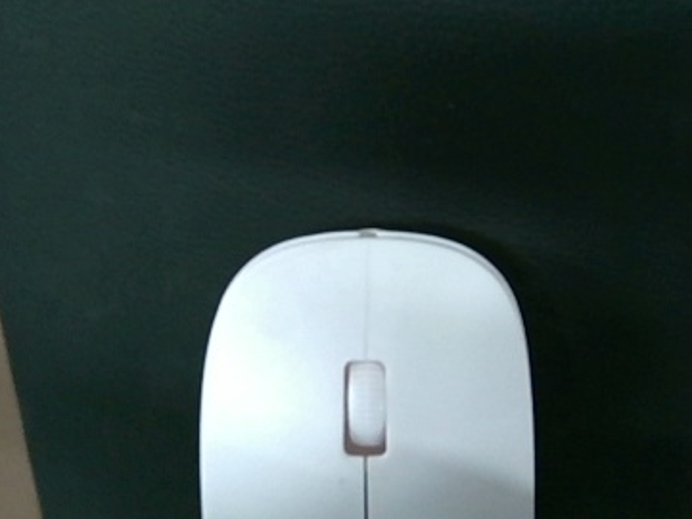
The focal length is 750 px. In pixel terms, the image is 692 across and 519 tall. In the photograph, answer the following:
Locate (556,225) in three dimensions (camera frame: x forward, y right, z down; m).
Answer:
(0.137, 0.040, -0.006)

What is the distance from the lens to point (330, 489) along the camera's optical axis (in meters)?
0.131

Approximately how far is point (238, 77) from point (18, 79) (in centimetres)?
4.7

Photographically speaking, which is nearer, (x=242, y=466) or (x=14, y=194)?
(x=242, y=466)

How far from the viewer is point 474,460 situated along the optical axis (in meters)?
0.129

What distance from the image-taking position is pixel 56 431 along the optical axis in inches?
7.57

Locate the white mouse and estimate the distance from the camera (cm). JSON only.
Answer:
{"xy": [361, 456], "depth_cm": 13.1}

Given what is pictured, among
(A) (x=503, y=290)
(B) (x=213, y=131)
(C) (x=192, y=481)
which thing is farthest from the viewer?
(C) (x=192, y=481)

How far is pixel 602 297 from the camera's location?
0.140 meters

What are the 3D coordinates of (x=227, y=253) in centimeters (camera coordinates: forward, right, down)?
(15.9, -2.4, -0.1)

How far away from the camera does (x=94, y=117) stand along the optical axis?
0.156m

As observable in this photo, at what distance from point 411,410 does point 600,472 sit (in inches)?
2.12

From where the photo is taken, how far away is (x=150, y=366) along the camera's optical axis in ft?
0.578

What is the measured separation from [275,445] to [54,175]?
0.252 feet

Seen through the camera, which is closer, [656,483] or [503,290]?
[503,290]

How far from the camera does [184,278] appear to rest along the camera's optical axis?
164mm

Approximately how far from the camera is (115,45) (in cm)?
14.9

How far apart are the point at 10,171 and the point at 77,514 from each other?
0.093 m
